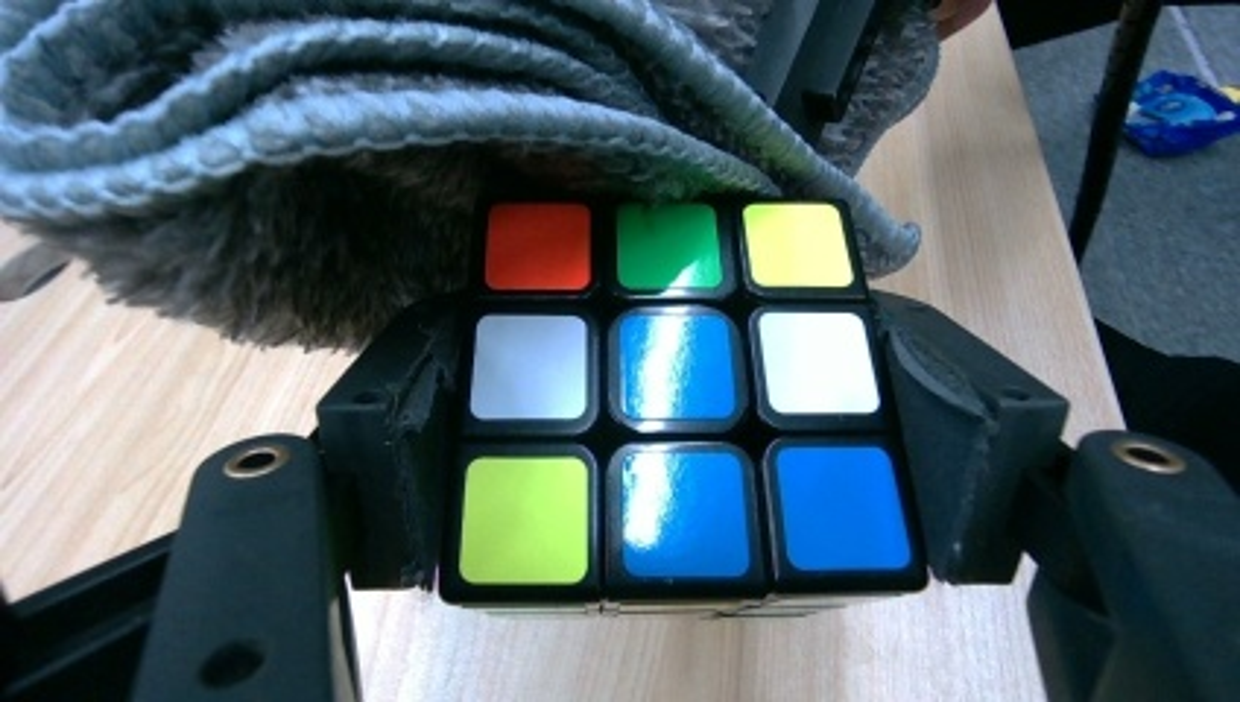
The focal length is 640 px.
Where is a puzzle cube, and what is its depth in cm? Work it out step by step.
Pixel: (679, 402)
Edge pixels: (463, 403), (893, 410)
Size in the image = √((893 − 463)² + (410 − 403)²) = 430 px
Real size ≈ 5.9 cm
Distance = focal length × real size / size in the image = 640 × 5.9 / 430 = 8.8 cm
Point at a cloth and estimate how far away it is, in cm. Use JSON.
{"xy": [364, 133], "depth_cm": 7.3}
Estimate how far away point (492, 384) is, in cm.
8.8
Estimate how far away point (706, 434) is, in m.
0.085
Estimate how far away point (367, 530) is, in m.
0.076
